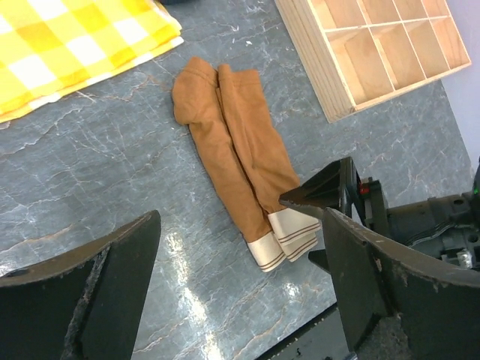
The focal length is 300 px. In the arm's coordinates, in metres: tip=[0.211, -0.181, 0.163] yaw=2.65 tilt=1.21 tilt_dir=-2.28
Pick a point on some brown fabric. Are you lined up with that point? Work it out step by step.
Brown fabric: at (260, 149)
Where the gripper would land if lowered straight down: (163, 240)
Offset right in the image ≈ 0.097 m
Offset up in the image ≈ 0.102 m
Image right, in the arm's axes = (cos(yaw), sin(yaw)) = (cos(2.65), sin(2.65)) = (-0.882, 0.472)
Image up, in the arm's axes = (-sin(yaw), cos(yaw)) = (-0.472, -0.882)
Move = offset right × image right + offset up × image up = 0.097 × (-0.882, 0.472) + 0.102 × (-0.472, -0.882) = (-0.134, -0.044) m
New position = tip + move = (0.211, -0.181) + (-0.134, -0.044) = (0.077, -0.225) m
Length of the move = √((-0.134)² + (-0.044)²) = 0.141 m
Lined up (within 0.02 m)? 0.141 ≥ 0.02, so no
